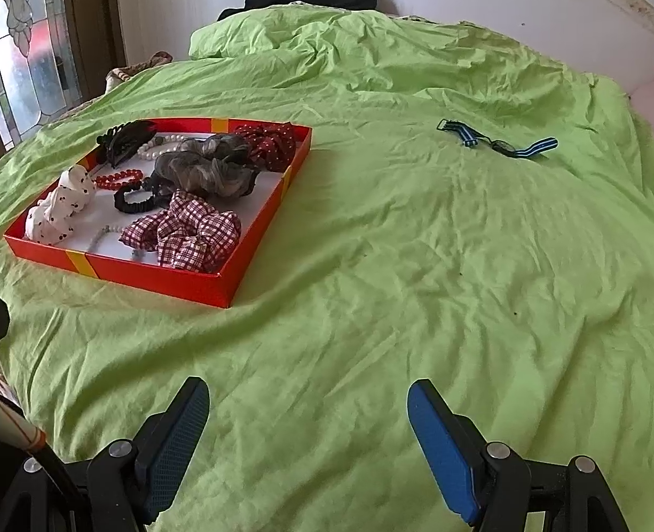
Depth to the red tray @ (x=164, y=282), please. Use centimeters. roughly 19.5 cm
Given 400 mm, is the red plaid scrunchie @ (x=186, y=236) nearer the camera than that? yes
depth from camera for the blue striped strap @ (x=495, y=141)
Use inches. roughly 18.6 in
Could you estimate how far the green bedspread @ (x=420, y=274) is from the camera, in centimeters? roughly 24.4 cm
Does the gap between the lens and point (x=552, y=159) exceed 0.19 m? yes
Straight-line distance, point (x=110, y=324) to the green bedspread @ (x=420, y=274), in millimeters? roughly 223 mm
